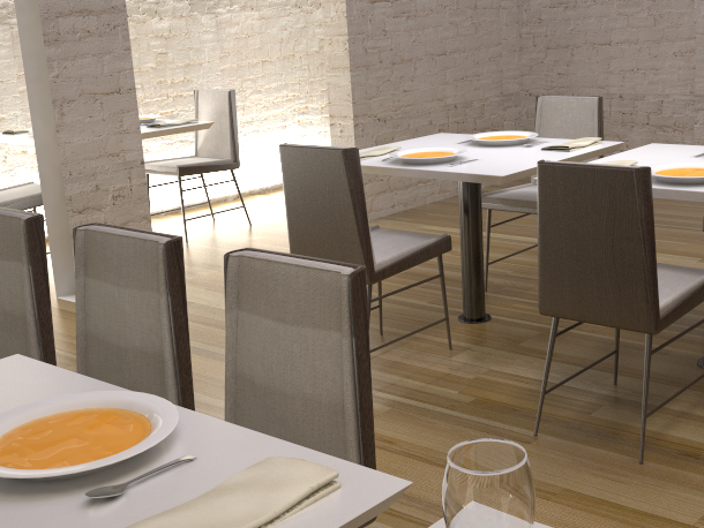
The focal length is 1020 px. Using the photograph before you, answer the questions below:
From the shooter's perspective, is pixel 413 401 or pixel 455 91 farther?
pixel 455 91

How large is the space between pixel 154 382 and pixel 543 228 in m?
1.34

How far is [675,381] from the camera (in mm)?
3686

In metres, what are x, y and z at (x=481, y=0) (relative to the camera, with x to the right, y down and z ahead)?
(0.95, -1.93, 7.46)

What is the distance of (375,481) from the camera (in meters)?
1.40

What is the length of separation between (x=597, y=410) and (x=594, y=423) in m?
0.11

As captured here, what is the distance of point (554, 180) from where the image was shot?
10.0 feet

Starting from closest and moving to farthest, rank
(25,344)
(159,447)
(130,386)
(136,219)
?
(159,447), (130,386), (25,344), (136,219)

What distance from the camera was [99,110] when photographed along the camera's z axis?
5.23 m

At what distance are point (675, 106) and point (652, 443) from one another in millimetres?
4481

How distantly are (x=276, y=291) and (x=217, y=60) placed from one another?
5828 mm

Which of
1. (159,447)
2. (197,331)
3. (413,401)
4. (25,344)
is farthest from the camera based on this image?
(197,331)

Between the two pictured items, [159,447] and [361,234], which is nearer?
[159,447]

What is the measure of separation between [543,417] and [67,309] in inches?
107

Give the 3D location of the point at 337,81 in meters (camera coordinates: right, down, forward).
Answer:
(-0.09, -1.18, 6.62)

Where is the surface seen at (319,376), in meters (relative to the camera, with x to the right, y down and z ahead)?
(-0.06, 0.22, 2.03)

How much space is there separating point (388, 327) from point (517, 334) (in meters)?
0.58

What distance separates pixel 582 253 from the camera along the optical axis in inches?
121

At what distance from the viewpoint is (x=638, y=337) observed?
4.18 metres

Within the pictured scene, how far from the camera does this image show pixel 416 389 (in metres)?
3.80

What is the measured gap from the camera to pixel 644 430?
3.05 meters

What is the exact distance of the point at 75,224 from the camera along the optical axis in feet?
17.1
